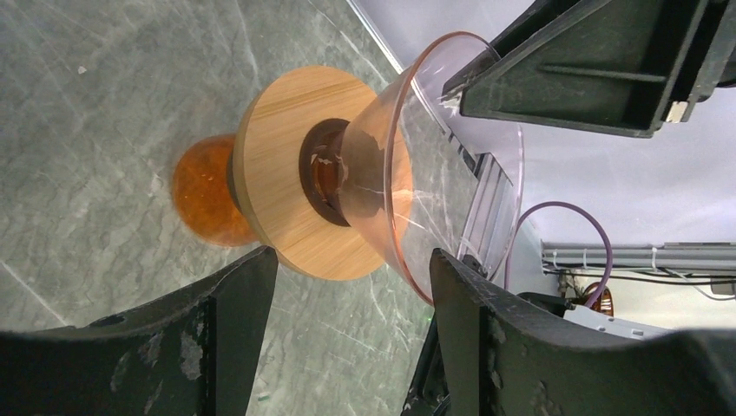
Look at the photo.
range to point (443, 312) = 5 inches
less depth (point (303, 258) vs point (111, 224)) = Point (303, 258)
proximity winner point (604, 217) vs point (296, 332) = Point (296, 332)
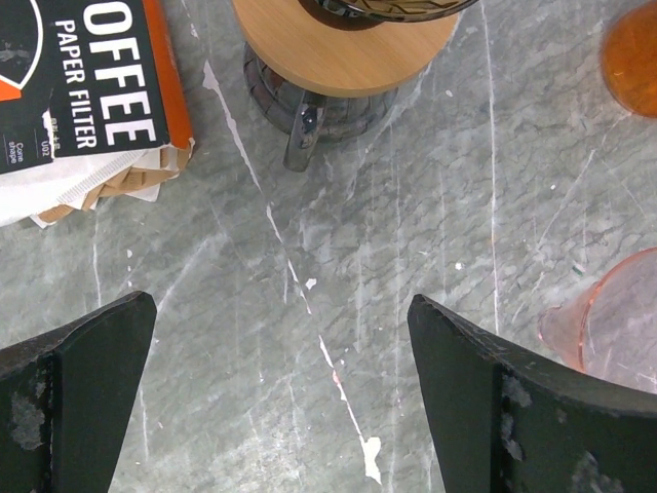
range to point (474, 55) = 14 inches
less depth (point (276, 399) vs point (604, 250)) = Point (276, 399)
proximity winner point (172, 72) vs point (559, 254) = Point (172, 72)
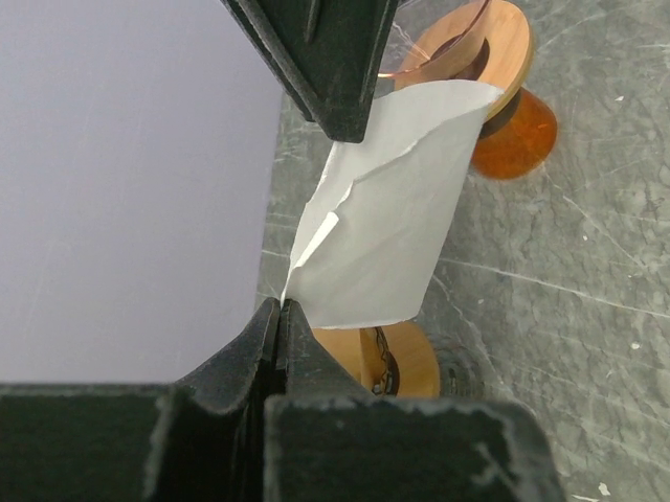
range to point (143, 59) = 24 inches
less depth (point (503, 63) vs point (559, 311)) = Point (503, 63)
proximity winner point (320, 73) vs point (626, 470) = Point (320, 73)
